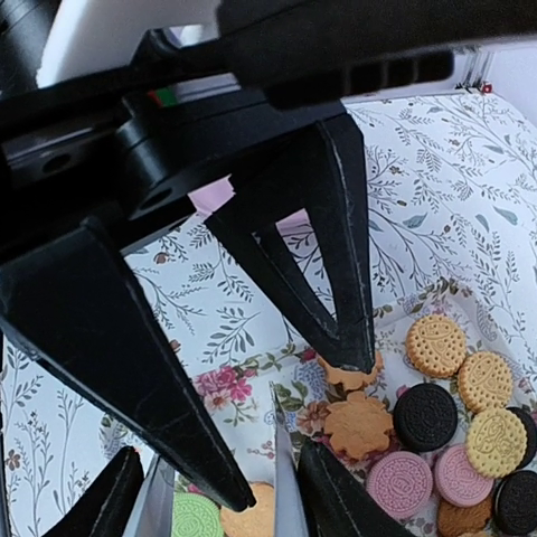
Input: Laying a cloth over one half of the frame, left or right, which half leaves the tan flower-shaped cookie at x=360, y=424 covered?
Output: Right
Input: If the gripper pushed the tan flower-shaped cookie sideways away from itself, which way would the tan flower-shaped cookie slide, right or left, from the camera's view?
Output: Right
